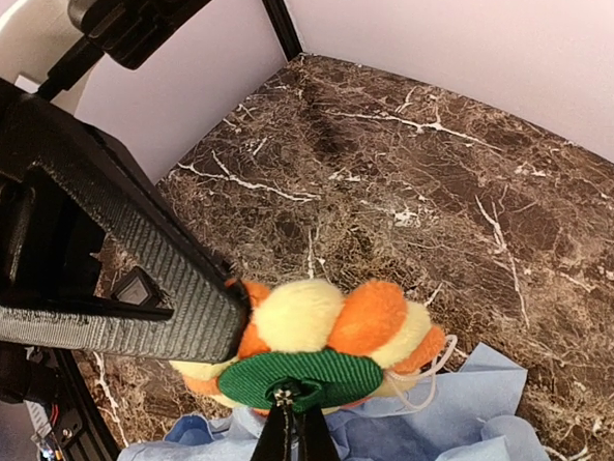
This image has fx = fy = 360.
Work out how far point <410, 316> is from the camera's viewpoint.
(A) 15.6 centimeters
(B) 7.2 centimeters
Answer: B
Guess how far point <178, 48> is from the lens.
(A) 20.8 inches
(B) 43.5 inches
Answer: A
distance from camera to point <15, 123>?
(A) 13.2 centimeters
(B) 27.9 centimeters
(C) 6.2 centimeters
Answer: C
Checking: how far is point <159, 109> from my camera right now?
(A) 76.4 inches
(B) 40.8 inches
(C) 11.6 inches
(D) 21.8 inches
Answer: D
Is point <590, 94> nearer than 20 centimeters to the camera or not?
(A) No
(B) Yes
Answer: A
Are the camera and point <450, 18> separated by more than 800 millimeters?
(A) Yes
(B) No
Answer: B
